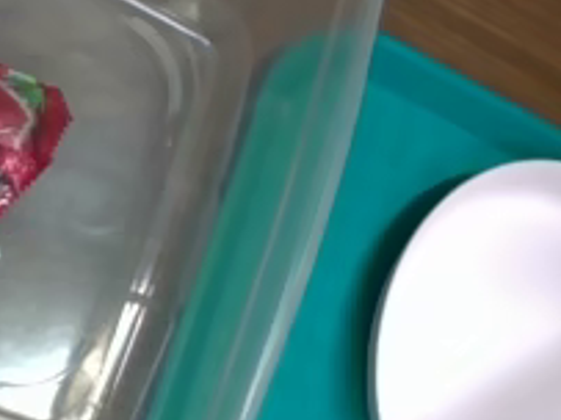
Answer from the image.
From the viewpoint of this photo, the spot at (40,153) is 0.295 meters away.
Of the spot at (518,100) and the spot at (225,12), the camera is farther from the spot at (518,100).
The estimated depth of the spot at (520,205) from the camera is 0.403 meters.
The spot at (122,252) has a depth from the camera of 0.325 meters.
